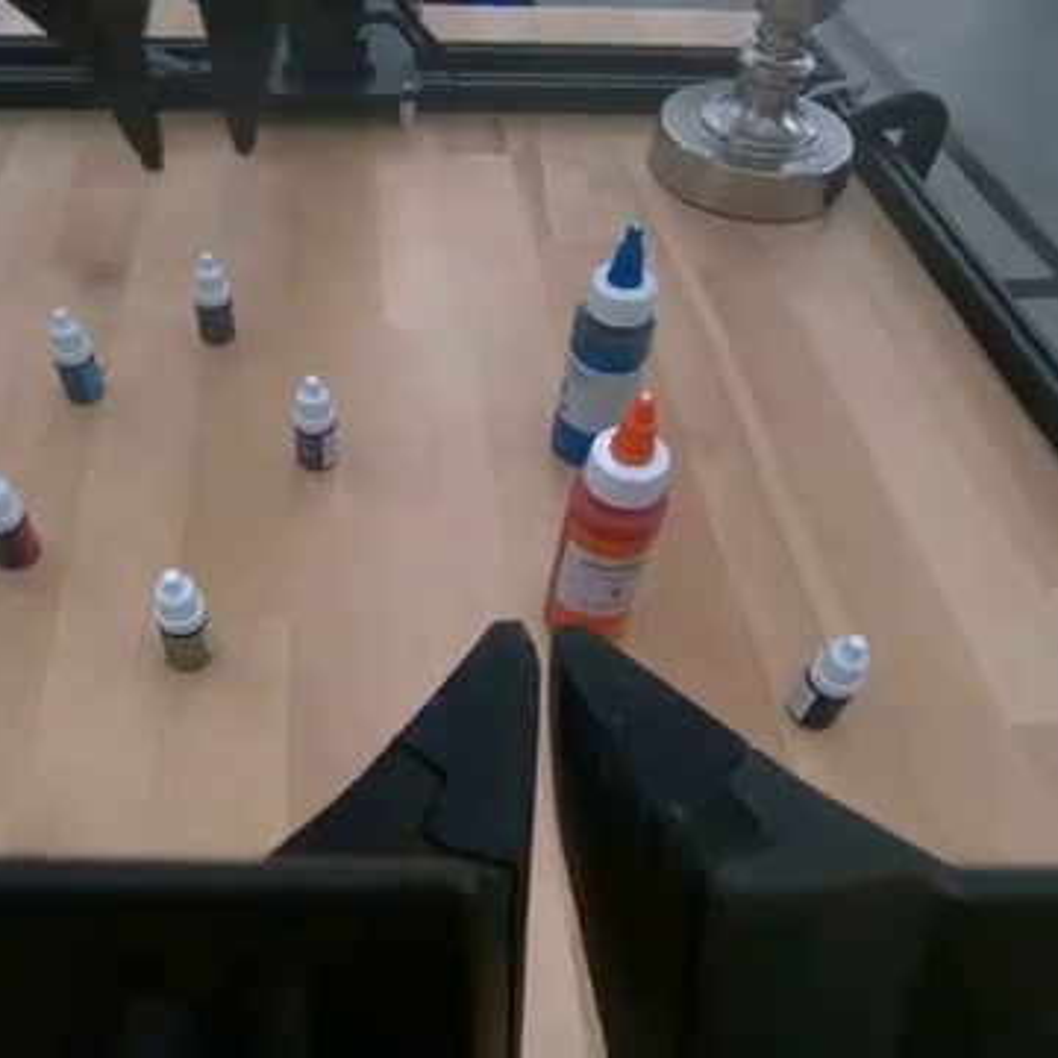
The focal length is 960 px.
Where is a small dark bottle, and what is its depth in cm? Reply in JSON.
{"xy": [7, 527], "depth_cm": 38.3}
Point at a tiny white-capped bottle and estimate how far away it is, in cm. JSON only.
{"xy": [830, 686], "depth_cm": 35.0}
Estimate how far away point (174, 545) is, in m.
0.412
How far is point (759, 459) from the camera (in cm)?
46.5
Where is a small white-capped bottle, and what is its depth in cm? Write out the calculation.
Position in the image: (312, 415)
Edges: (315, 377), (315, 468)
Span in the image = 468 - 377 = 91 px
Physical span: about 4.3 cm
Distance = focal length * physical span / span in the image = 960 * 4.3 / 91 = 45.4 cm
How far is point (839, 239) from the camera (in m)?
0.599
